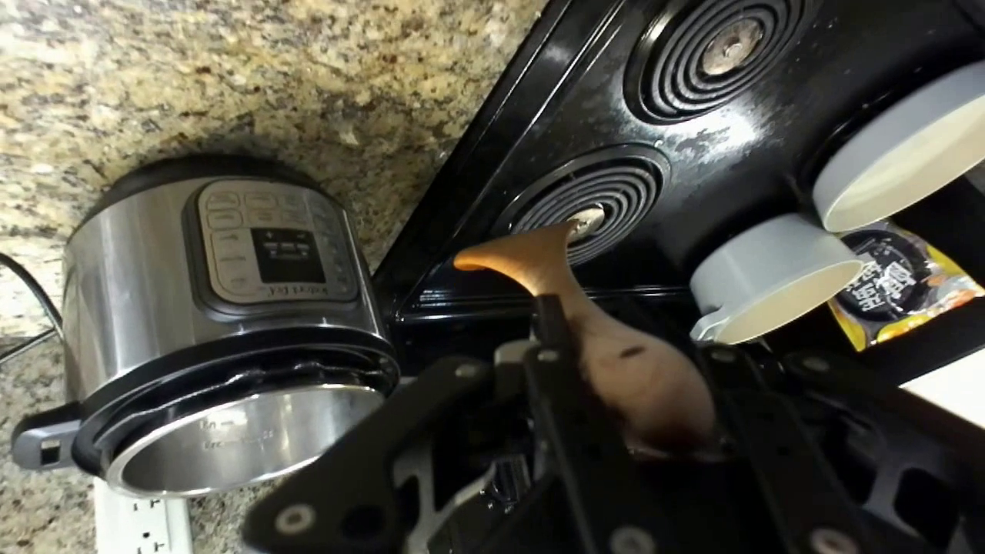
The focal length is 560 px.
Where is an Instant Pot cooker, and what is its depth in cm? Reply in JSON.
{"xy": [216, 308], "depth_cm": 36.0}
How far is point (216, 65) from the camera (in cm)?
39.2
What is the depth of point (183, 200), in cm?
40.1
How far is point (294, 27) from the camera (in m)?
0.389
